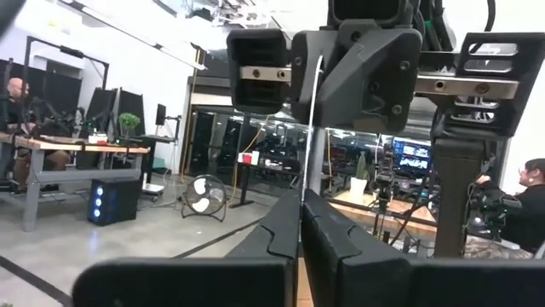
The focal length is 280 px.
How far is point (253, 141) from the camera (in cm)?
478.1
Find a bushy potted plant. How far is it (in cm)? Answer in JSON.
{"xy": [129, 120], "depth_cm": 371.6}
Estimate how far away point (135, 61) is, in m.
4.678
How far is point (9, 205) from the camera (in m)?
3.619
